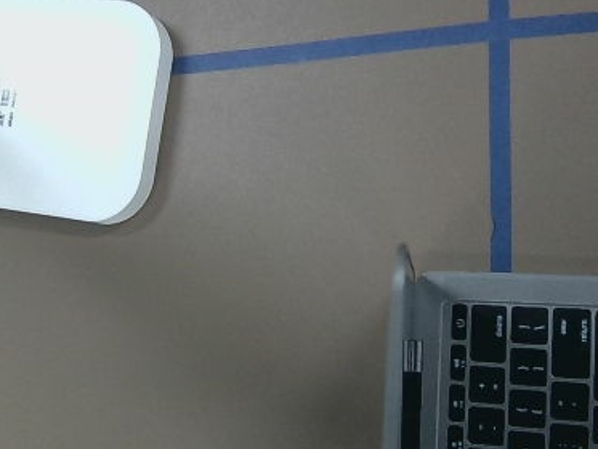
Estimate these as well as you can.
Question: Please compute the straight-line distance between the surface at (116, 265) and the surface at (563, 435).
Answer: 9.8 inches.

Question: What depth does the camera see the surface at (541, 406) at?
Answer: 13.0 inches.

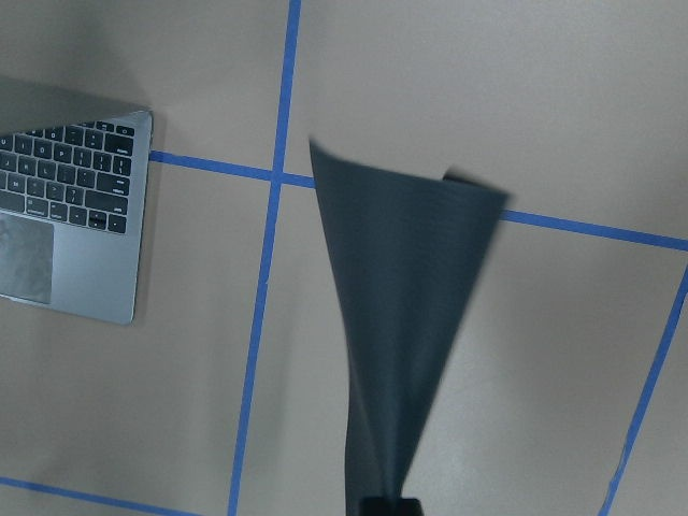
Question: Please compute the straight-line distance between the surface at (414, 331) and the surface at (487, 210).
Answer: 2.4 inches.

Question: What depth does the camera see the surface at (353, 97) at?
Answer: 17.4 inches.

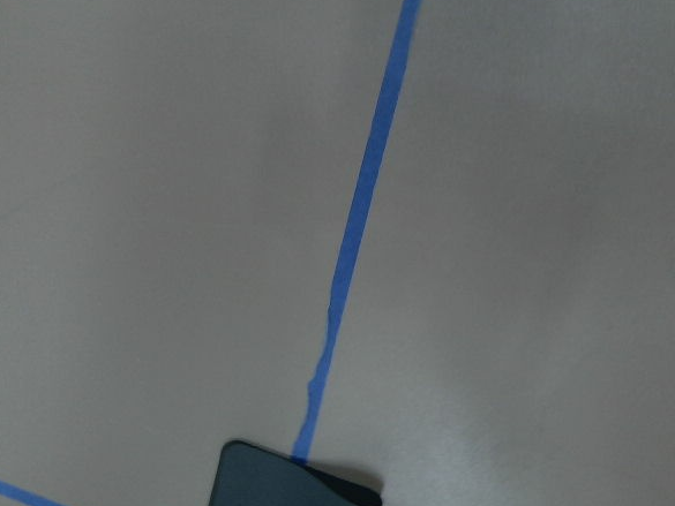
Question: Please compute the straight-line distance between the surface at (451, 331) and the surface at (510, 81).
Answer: 5.2 inches.

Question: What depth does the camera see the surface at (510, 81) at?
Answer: 10.3 inches.

